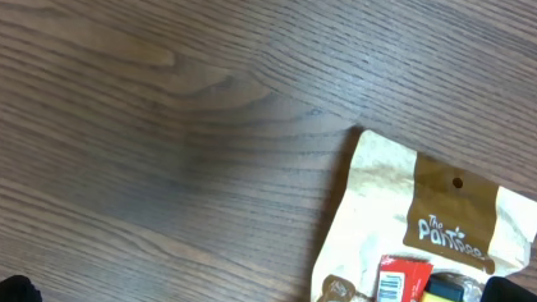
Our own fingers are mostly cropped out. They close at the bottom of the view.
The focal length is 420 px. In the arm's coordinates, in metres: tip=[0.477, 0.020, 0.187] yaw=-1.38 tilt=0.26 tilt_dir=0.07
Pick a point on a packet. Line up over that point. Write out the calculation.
Packet: pixel (423, 211)
Going straight down, the gripper lands at: (241, 147)
Gap right in the image ≈ 0.117 m
Gap up in the image ≈ -0.035 m
Image right, in the arm's axes = (cos(yaw), sin(yaw)) = (cos(-1.38), sin(-1.38)) = (0.190, -0.982)
Image up, in the arm's axes = (-sin(yaw), cos(yaw)) = (0.982, 0.190)
Move = gap right × image right + gap up × image up = 0.117 × (0.190, -0.982) + (-0.035) × (0.982, 0.190) = (-0.012, -0.122) m
New position = tip + move = (0.477, 0.020) + (-0.012, -0.122) = (0.465, -0.102) m
Distance to move = √((-0.012)² + (-0.122)²) = 0.123 m
Lined up already (within 0.02 m)? 0.123 ≥ 0.02, so no
